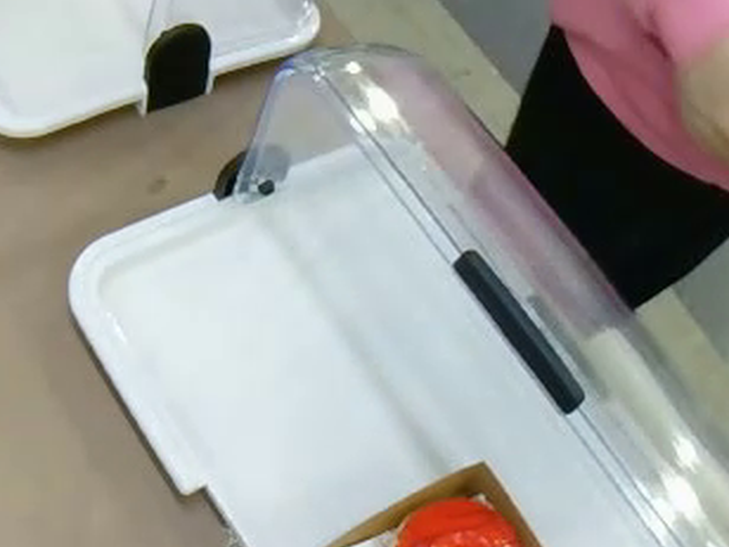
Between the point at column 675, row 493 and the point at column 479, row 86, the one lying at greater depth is the point at column 479, row 86.
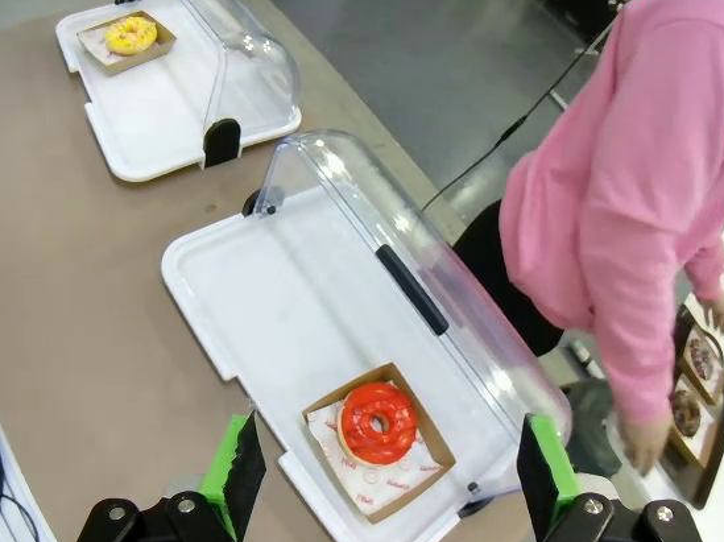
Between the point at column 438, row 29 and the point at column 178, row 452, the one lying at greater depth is the point at column 438, row 29.
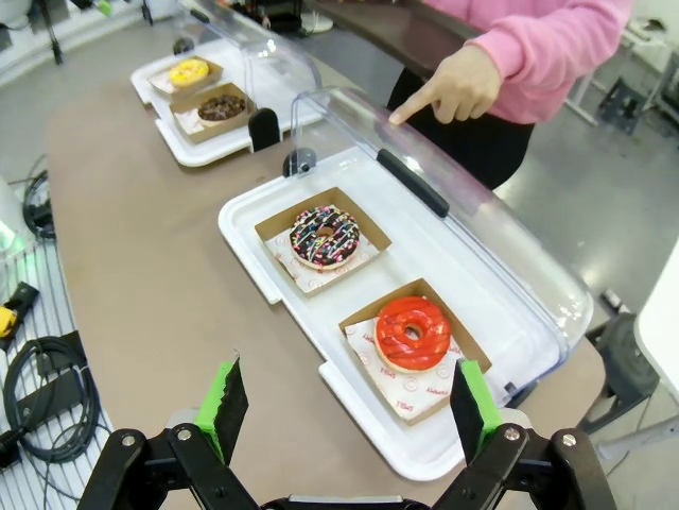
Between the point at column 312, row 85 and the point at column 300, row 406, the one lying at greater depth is the point at column 312, row 85.
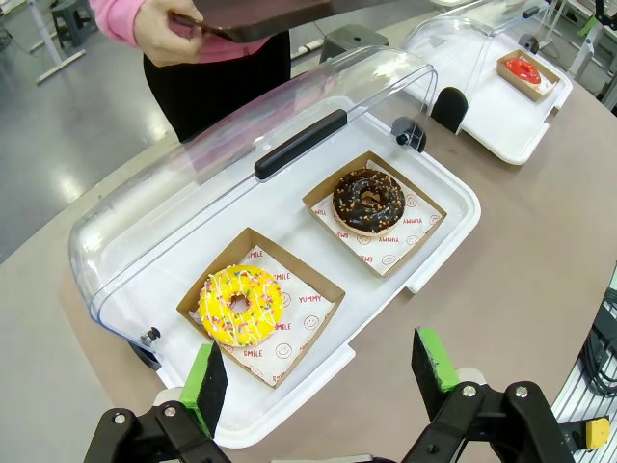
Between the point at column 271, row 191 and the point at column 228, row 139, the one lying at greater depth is the point at column 271, row 191.
